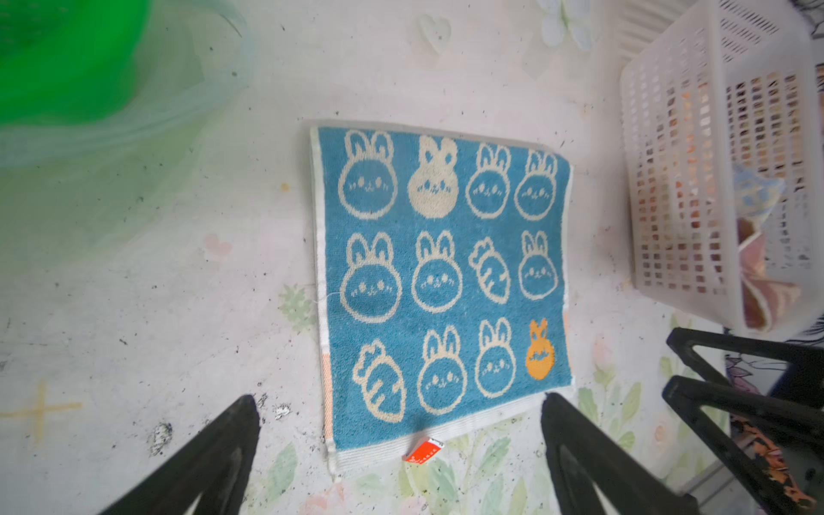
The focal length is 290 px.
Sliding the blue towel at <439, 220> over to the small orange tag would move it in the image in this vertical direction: down.
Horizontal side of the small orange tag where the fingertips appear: left
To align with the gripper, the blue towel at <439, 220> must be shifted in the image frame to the left.
